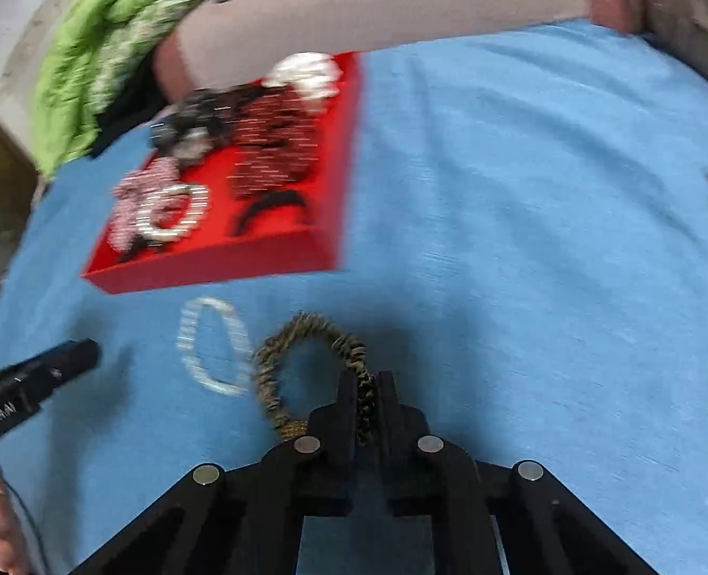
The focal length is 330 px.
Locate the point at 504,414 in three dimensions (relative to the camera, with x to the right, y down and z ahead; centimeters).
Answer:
(5.9, 5.0, 11.1)

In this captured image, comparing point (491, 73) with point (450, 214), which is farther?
point (491, 73)

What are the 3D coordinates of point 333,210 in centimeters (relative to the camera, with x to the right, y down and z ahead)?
(-1.1, -4.0, 16.5)

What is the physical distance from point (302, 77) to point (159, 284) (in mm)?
207

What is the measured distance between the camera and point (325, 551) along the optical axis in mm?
100

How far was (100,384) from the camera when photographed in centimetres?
18.7

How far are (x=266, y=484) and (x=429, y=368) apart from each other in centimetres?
8.8

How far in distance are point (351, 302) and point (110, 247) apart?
0.25 m

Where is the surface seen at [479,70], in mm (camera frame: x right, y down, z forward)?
(116, -206, 239)

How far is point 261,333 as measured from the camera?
0.17 metres

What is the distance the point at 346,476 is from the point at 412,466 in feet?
0.05

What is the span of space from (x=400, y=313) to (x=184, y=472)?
0.14 metres

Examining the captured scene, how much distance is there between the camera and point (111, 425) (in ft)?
0.54

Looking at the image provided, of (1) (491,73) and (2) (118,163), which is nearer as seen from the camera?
(1) (491,73)

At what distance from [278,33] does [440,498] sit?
0.52 meters

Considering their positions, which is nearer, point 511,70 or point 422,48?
point 511,70

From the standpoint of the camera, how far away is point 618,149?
14.8 cm

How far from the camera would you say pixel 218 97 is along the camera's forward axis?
262mm

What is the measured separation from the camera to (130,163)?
1.312ft

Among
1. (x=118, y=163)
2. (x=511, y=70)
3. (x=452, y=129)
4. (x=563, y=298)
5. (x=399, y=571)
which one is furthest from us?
(x=118, y=163)

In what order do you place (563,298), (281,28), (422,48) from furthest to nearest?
(281,28) > (422,48) > (563,298)

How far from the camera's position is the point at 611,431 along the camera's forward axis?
0.09m

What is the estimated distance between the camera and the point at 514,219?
0.15 meters
